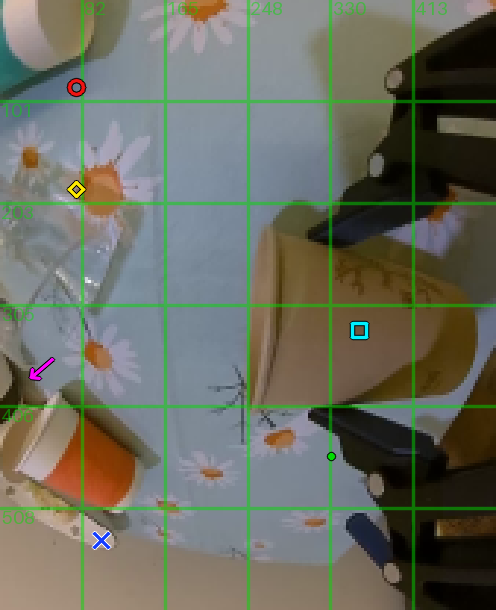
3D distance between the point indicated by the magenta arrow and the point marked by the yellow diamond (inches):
7
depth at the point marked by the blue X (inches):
13
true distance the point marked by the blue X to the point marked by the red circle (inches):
20
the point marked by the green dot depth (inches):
8
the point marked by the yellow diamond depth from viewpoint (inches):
5
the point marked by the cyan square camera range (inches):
4
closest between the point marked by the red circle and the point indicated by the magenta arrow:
point marked by the red circle
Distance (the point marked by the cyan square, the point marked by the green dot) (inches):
6
